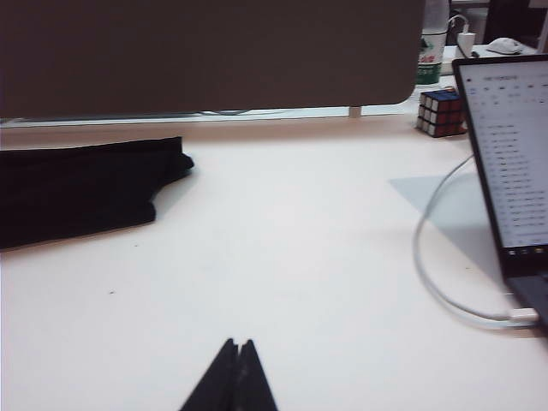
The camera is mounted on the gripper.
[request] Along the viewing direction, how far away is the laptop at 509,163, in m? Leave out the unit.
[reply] 0.347
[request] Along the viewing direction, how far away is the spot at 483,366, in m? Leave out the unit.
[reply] 0.264
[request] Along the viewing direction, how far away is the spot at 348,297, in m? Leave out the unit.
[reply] 0.326
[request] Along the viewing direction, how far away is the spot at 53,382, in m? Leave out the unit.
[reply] 0.265
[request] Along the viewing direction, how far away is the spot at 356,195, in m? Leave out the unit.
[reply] 0.475
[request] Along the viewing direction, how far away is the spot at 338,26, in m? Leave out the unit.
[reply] 0.646
